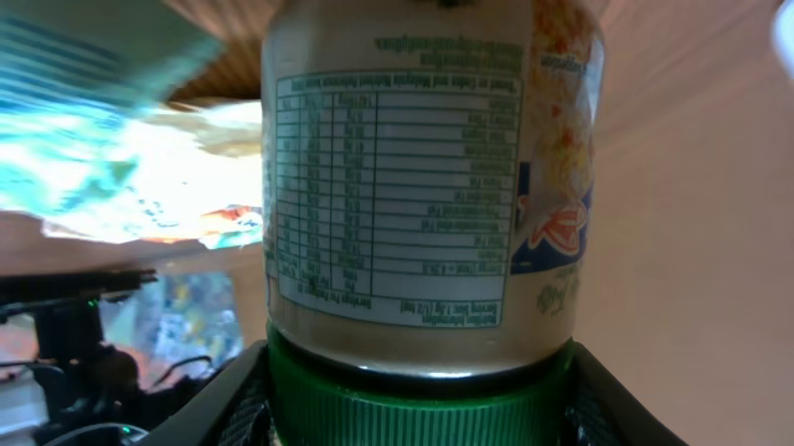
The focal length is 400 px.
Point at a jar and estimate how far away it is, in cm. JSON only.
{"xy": [431, 94], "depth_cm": 6.2}
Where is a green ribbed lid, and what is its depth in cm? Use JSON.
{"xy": [331, 413], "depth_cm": 7.1}
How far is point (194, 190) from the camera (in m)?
0.170
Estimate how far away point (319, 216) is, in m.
0.069
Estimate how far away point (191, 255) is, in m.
0.540
